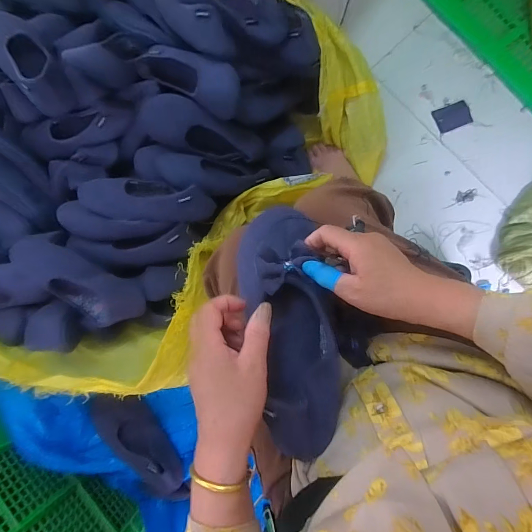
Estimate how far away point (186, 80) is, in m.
0.64
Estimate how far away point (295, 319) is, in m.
0.31
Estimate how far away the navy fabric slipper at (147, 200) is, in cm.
65.5
